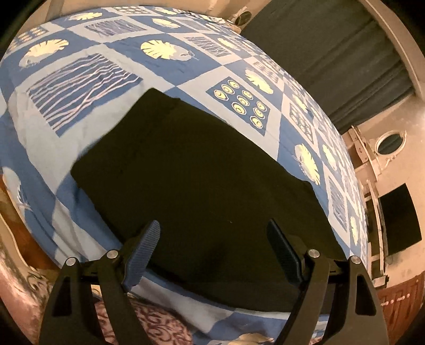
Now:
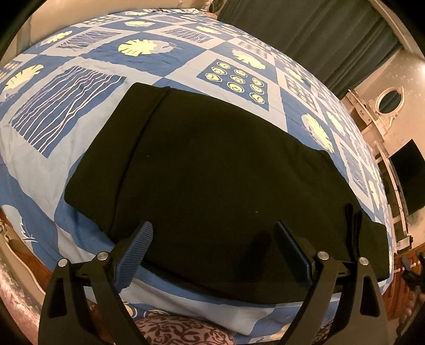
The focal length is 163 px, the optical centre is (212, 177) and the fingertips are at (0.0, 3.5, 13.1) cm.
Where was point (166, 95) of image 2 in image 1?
[174, 106]
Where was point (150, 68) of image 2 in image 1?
[165, 74]
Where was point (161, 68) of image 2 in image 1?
[176, 77]
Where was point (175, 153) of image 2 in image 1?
[172, 161]
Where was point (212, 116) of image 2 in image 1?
[210, 135]
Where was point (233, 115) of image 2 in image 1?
[228, 136]
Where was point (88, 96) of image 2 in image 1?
[106, 89]
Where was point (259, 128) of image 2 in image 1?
[249, 152]
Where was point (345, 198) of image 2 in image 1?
[320, 229]
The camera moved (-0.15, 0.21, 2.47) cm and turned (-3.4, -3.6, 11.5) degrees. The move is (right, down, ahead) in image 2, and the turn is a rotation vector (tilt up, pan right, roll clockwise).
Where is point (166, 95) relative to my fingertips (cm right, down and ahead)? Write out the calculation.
Same point in image 1: (174, 106)
Lens distortion: too large to triangulate
Depth by eye ≈ 14.8 cm
Right of the camera ≈ -4.8 cm
Down from the camera ≈ -8.5 cm
Offset = (right, down, depth) − fingertips = (-4.8, -8.5, 14.8) − (0.0, 3.5, 13.1) = (-4.8, -12.0, 1.7) cm
Would the fingertips close on that exact spot? no
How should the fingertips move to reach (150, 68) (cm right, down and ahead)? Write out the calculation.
Same point in image 1: (165, 74)
Lens distortion: too large to triangulate
Depth by eye ≈ 21.5 cm
Right of the camera ≈ -10.5 cm
Down from the camera ≈ -18.4 cm
Offset = (right, down, depth) − fingertips = (-10.5, -18.4, 21.5) − (0.0, 3.5, 13.1) = (-10.5, -21.9, 8.4) cm
Would the fingertips close on that exact spot? no
